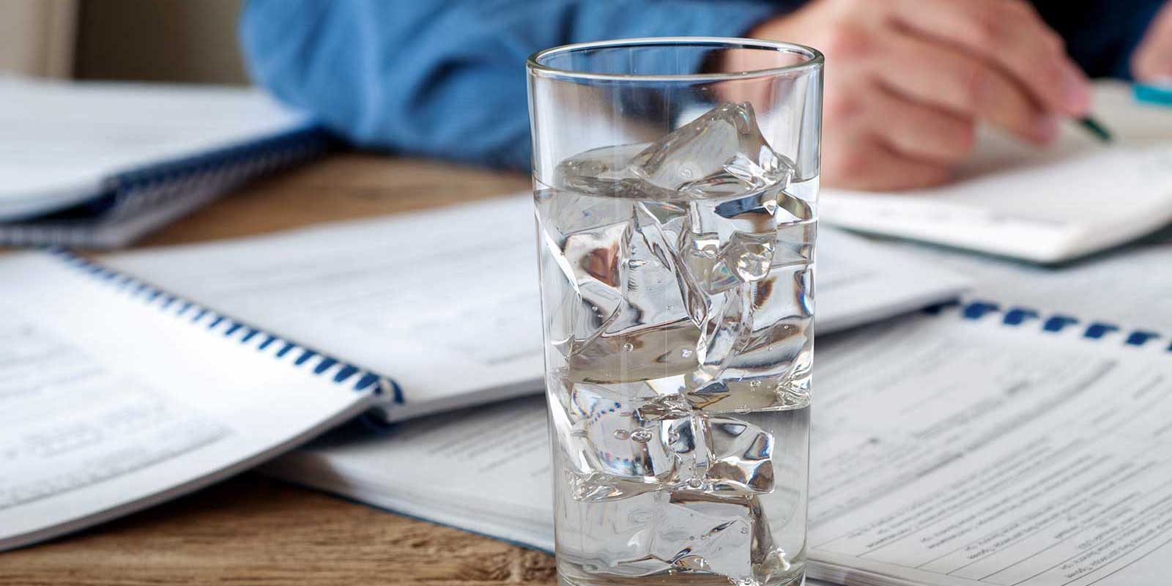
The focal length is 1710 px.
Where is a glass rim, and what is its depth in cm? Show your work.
Location: (680, 41)
Edge pixels: (525, 60), (823, 58)
Span in pixels = √((823 − 525)² + (60 − 58)²) = 298 px
Real span ≈ 7.0 cm
Depth = focal length × real span / span in pixels = 1710 × 7.0 / 298 = 40.2 cm
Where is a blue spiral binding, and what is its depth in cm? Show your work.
Location: (237, 328)
Edge pixels: (50, 251), (402, 398)
Span in pixels = √((402 − 50)² + (398 − 251)²) = 381 px
Real span ≈ 12.1 cm
Depth = focal length × real span / span in pixels = 1710 × 12.1 / 381 = 54.3 cm
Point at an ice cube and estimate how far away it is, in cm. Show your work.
Location: (713, 156)
Edge pixels: (631, 163), (783, 157)
Span in pixels = √((783 − 631)² + (163 − 157)²) = 152 px
Real span ≈ 3.4 cm
Depth = focal length × real span / span in pixels = 1710 × 3.4 / 152 = 38.2 cm
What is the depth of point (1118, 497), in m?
0.453
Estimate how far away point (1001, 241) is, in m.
0.661
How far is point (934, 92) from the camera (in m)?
0.731
